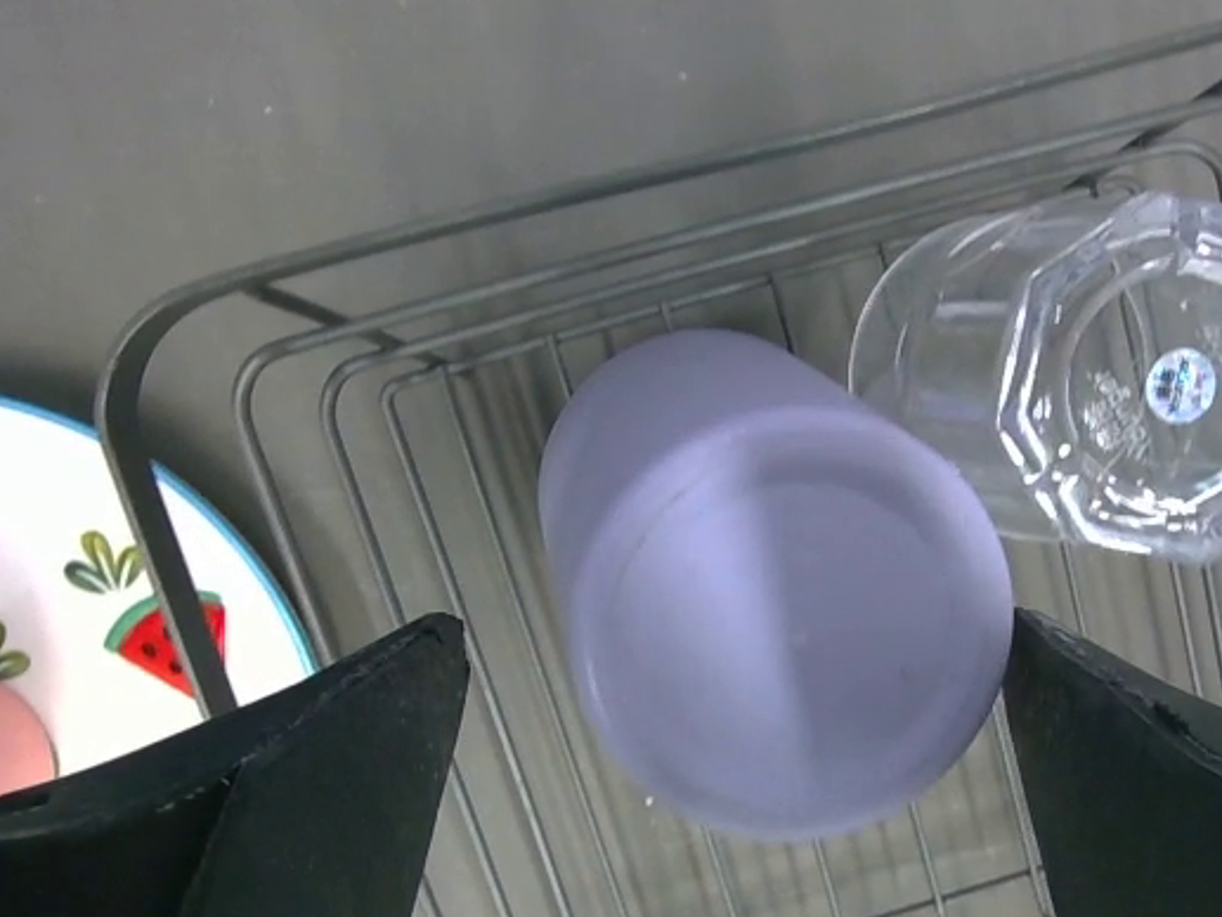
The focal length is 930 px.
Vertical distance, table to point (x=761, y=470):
154 mm
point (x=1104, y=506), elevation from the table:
109 mm
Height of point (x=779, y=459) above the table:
154 mm
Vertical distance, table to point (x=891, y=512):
153 mm
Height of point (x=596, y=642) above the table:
154 mm
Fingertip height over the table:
125 mm
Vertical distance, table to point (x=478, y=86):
0 mm
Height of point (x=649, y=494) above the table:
153 mm
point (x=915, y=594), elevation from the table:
153 mm
